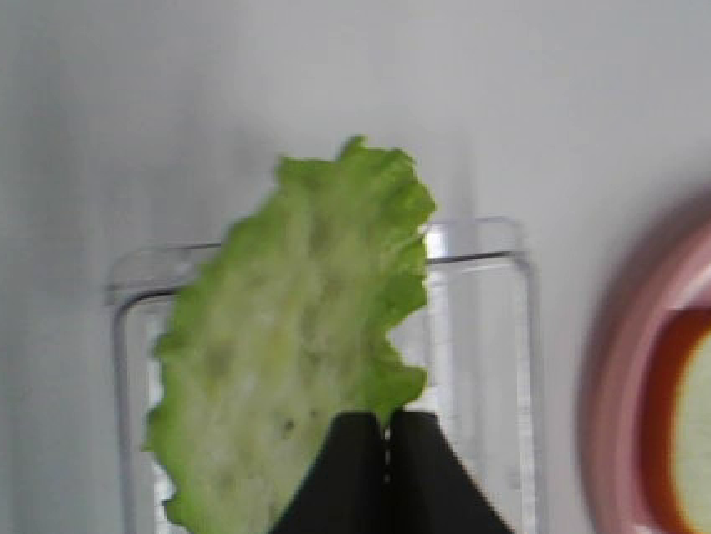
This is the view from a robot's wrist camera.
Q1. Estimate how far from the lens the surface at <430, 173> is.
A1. Roughly 12.1 in

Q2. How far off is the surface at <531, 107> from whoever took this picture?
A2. Roughly 12.6 in

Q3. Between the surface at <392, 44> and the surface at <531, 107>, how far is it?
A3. Roughly 2.5 in

